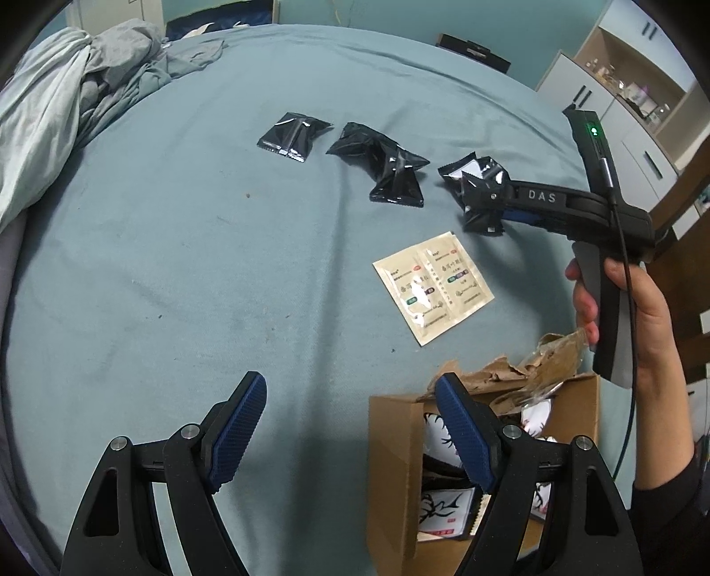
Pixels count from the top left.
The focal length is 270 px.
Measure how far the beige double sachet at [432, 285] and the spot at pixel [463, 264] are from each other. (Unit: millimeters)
43
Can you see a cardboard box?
yes
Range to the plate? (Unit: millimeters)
not visible
